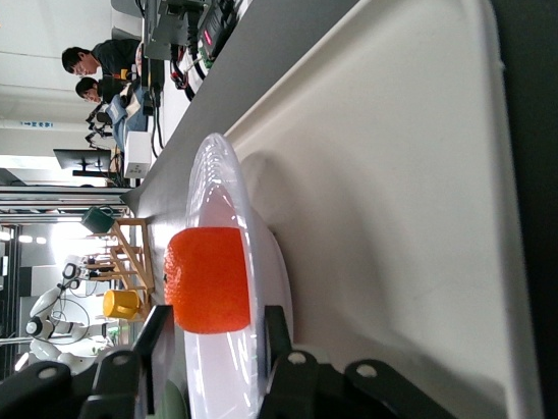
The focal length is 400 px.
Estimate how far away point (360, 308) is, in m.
0.160
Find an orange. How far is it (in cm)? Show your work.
Location: (207, 279)
Opposite edges: (204, 226), (209, 333)
Span in the image = sqrt((209 - 204)^2 + (333 - 226)^2) = 107 px
Real span: about 5.8 cm
Depth = focal length * real span / span in the image = 400 * 5.8 / 107 = 21.7 cm
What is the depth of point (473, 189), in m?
0.111
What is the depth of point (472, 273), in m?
0.110
